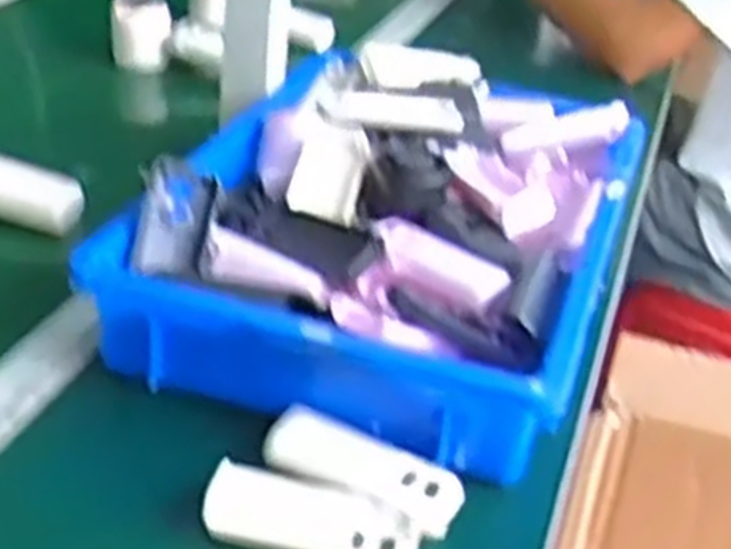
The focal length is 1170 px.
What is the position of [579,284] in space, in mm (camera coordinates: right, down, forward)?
(132, 6, 721)

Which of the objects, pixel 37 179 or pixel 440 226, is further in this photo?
pixel 37 179

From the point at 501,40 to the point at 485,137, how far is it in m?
0.86

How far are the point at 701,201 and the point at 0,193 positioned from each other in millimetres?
866

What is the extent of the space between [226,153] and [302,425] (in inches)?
11.16

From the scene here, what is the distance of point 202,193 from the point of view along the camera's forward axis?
28.53 inches

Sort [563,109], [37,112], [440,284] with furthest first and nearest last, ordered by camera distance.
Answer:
[37,112], [563,109], [440,284]

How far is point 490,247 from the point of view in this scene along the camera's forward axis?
78.1 cm

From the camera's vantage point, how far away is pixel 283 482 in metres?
0.63

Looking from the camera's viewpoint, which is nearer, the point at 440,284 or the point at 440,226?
the point at 440,284

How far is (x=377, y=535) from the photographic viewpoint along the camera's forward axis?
613 millimetres

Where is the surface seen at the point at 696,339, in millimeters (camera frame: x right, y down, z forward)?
(419, 83, 1474)

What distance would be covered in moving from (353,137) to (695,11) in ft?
1.77

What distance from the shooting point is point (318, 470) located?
639 millimetres

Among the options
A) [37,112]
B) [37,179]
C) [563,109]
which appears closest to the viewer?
[37,179]

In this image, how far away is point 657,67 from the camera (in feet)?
4.31

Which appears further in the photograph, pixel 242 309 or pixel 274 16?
pixel 274 16

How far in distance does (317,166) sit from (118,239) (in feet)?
0.64

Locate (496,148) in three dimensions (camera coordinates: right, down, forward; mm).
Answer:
(102, -97, 902)

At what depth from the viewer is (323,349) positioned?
632mm

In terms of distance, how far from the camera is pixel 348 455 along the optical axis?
0.65 meters

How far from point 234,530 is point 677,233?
0.97 m

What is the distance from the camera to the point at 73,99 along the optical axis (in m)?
1.67
